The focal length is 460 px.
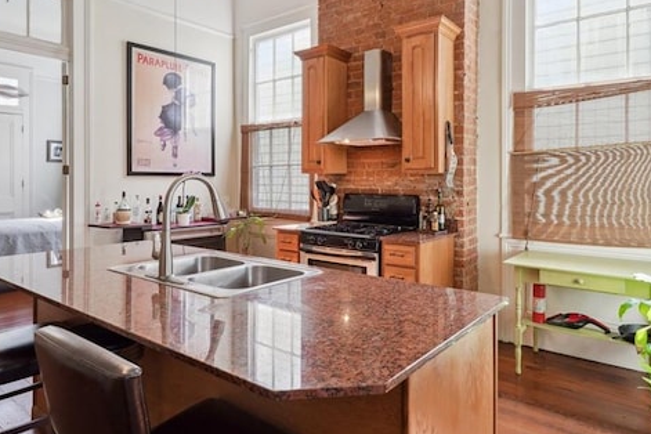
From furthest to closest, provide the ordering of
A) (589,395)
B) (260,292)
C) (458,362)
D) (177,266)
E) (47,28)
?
(47,28) > (589,395) > (177,266) > (260,292) > (458,362)

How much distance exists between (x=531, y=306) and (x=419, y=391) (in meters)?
2.61

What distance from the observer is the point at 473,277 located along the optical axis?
3737 mm

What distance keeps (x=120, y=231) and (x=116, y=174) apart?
0.58 metres

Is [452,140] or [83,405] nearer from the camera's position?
[83,405]

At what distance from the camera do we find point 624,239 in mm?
3049

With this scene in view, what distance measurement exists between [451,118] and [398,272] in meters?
1.30

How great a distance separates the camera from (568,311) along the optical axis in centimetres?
332

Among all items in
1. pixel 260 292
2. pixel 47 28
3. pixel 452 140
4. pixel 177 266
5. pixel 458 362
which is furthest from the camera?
pixel 47 28

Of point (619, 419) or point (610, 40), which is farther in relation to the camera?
point (610, 40)

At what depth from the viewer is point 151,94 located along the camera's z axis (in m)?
4.96

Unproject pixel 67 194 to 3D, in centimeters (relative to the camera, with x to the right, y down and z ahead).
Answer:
(-240, -22, 444)

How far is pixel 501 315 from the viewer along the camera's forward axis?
147 inches

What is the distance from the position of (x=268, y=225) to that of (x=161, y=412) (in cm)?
355

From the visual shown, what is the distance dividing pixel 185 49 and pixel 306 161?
2175 mm

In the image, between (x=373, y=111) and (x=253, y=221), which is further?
(x=253, y=221)

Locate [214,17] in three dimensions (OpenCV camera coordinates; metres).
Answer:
(-1.31, -2.37, 5.45)

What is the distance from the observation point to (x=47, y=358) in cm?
103

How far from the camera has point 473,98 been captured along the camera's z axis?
3.65 metres

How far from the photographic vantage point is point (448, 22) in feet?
11.1

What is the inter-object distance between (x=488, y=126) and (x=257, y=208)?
2.89m

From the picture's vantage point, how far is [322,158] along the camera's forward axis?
13.6 feet

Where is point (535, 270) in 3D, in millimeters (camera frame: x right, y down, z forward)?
(1456, 366, 3166)
